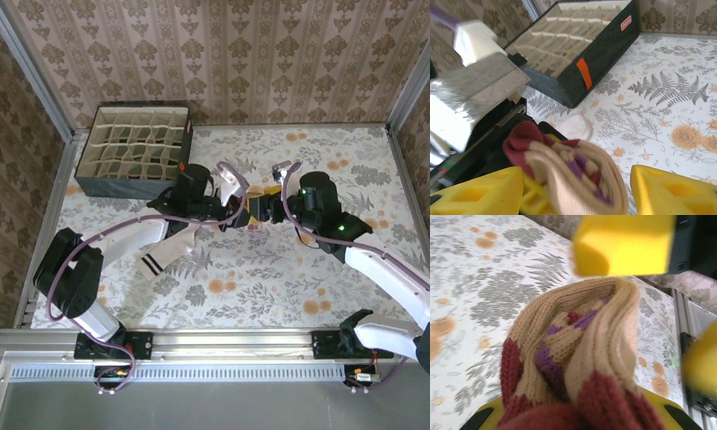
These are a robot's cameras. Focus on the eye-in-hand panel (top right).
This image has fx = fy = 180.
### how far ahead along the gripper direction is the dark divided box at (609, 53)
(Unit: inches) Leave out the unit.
15.5

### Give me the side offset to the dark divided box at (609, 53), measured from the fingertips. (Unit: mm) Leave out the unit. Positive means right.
91

